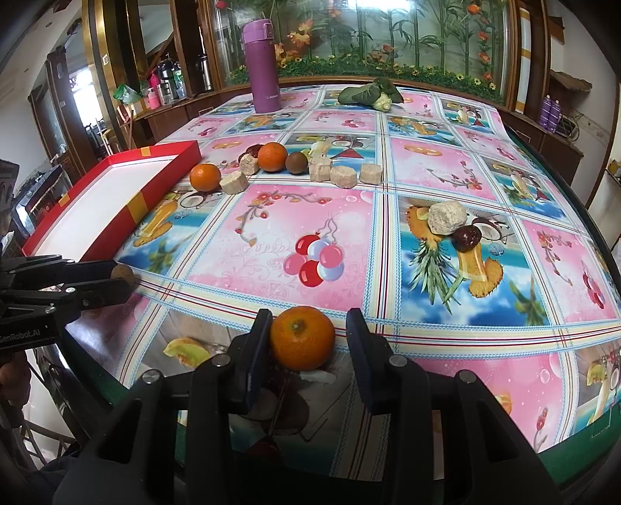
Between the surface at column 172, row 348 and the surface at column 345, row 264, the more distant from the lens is the surface at column 345, row 264.
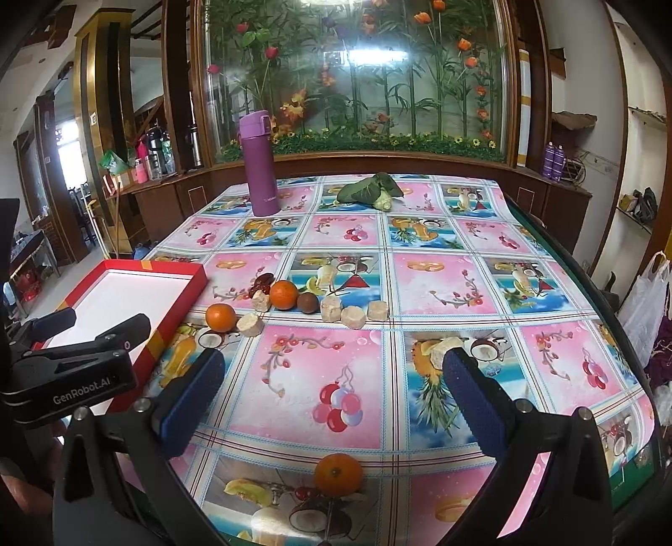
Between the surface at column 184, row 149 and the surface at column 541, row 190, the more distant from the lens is the surface at column 184, row 149.
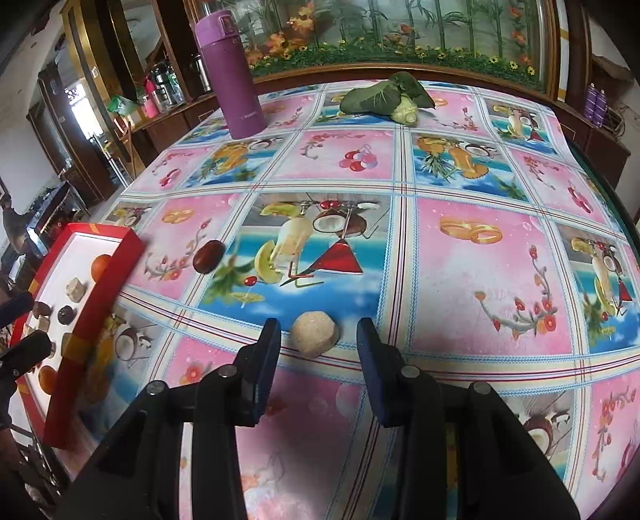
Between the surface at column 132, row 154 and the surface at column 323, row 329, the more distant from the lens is the surface at column 132, row 154.
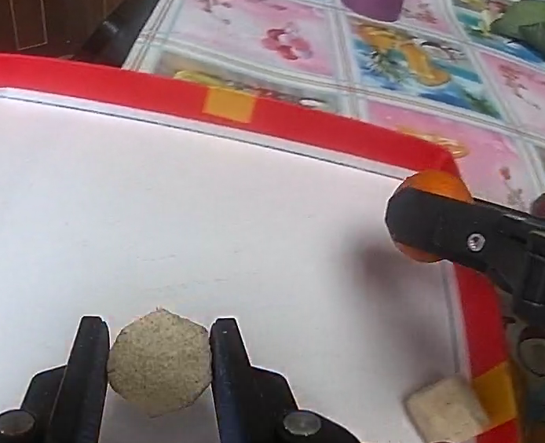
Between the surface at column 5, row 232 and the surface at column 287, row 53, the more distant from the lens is the surface at column 287, row 53.
